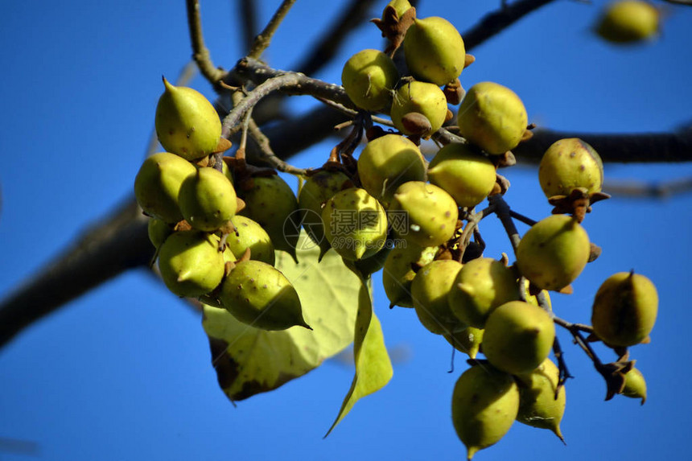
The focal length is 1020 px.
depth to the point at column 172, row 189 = 16 inches.
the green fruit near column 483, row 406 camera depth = 15 inches.
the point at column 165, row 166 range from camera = 16 inches.
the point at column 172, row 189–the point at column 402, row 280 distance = 4 inches.
